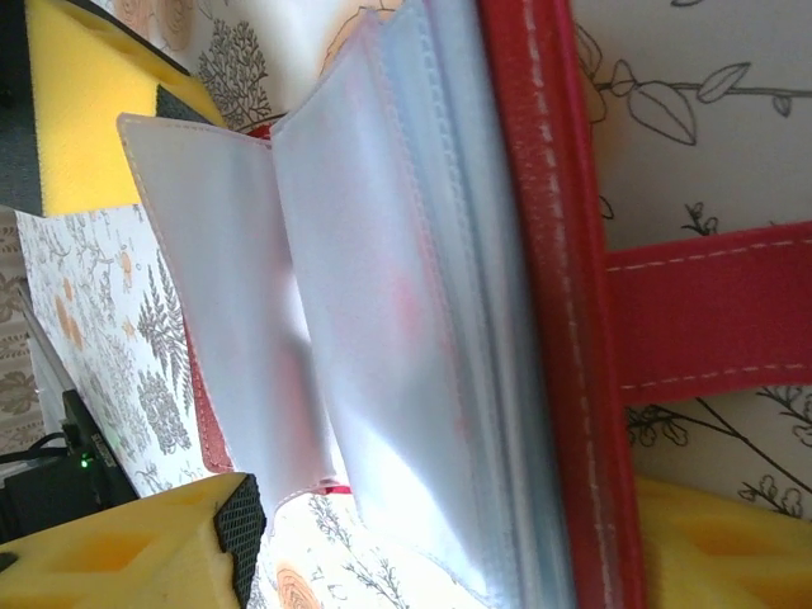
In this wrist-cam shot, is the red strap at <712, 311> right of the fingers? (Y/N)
Y.
